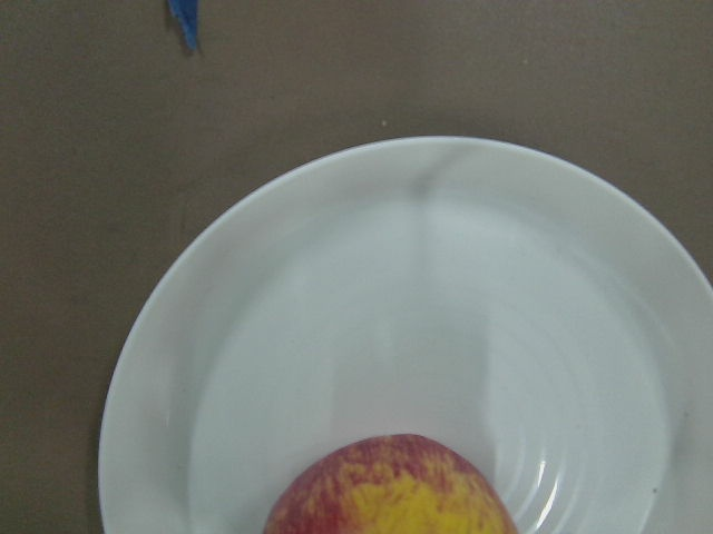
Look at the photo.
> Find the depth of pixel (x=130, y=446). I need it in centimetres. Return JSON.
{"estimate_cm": 14.1}
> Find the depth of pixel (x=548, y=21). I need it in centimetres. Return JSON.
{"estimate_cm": 15.9}
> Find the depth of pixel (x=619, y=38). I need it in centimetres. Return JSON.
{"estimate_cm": 16.0}
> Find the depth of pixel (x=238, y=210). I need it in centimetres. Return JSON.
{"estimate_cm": 13.7}
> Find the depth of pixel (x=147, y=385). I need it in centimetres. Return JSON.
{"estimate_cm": 14.1}
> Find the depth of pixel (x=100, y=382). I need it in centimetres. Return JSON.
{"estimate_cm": 15.4}
